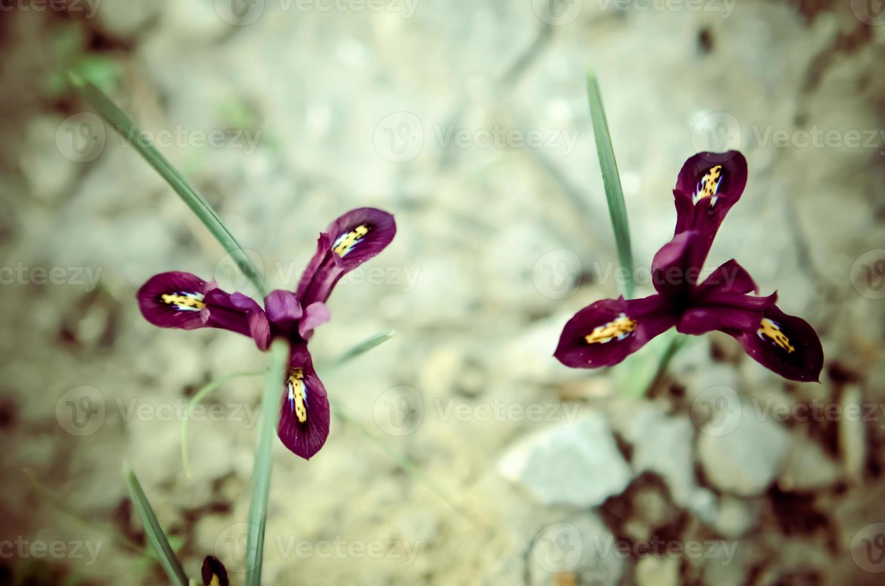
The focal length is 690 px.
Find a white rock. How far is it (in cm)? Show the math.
Position in the image: (569, 463)
Edges: (498, 466), (624, 461)
Size in pixels = √((624 - 498)² + (466 - 461)²) = 126 px
Physical size ≈ 3.7 cm
Depth = focal length · physical size / size in pixels = 690 · 3.7 / 126 = 20.3 cm
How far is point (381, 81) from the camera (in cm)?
27.2
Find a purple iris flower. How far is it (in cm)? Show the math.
Position in the image: (692, 296)
Edges: (554, 352), (745, 270)
Size in pixels = √((745 - 554)² + (352 - 270)²) = 208 px
Physical size ≈ 5.0 cm
Depth = focal length · physical size / size in pixels = 690 · 5.0 / 208 = 16.6 cm
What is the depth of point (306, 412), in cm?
16.5
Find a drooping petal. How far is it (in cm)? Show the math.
Position in the image: (612, 331)
Edges: (553, 354), (669, 307)
Size in pixels = √((669 - 553)² + (354 - 307)²) = 125 px
Physical size ≈ 3.0 cm
Depth = focal length · physical size / size in pixels = 690 · 3.0 / 125 = 16.6 cm
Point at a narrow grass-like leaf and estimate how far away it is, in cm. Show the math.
Position in the image: (612, 180)
Edges: (588, 69), (631, 298)
Size in pixels = √((631 - 588)² + (298 - 69)²) = 233 px
Physical size ≈ 5.5 cm
Depth = focal length · physical size / size in pixels = 690 · 5.5 / 233 = 16.3 cm
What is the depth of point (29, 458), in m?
0.217
